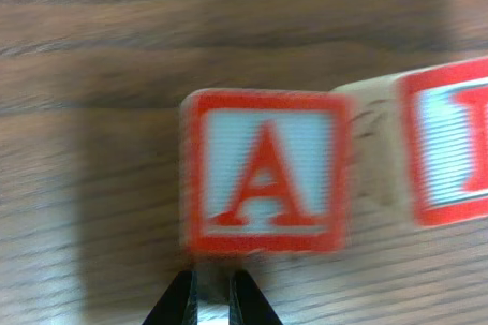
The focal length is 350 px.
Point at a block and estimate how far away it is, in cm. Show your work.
Position in the image: (452, 124)
Endpoints: (442, 66), (471, 218)
Span in the image = √((471 − 442)² + (218 − 66)²) = 155 px
Real span ≈ 2.9 cm
Depth = focal length × real span / span in the image = 350 × 2.9 / 155 = 6.5 cm
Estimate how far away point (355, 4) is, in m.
0.09
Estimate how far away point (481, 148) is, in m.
0.06
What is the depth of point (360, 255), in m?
0.10
